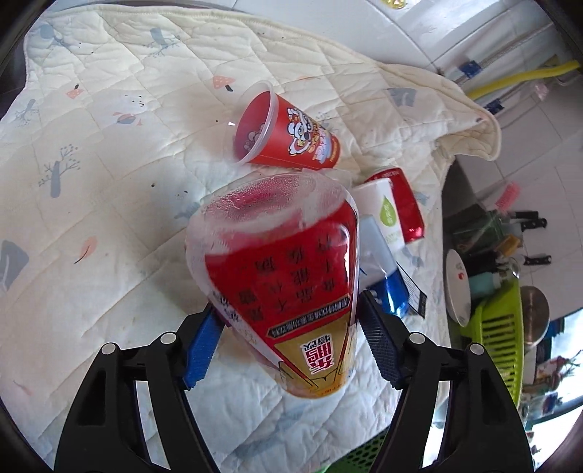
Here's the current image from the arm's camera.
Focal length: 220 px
Would you say the plastic drink bottle at (284,284) or the red cup at (288,138) is farther from the camera? Answer in a sentence.
Answer: The farther one is the red cup.
Who's farther from the camera here, the spot at pixel (136,73) or the spot at pixel (320,349)? Tell me briefly.
Answer: The spot at pixel (136,73), I'd say.
What distance is the spot at pixel (188,210) from the camera at? Answer in a sentence.
Answer: The camera is 18.1 cm from the spot at pixel (188,210).
Could you estimate how far the spot at pixel (235,324) is from the camera? Tell me briefly.
Answer: 8.9 cm from the camera.
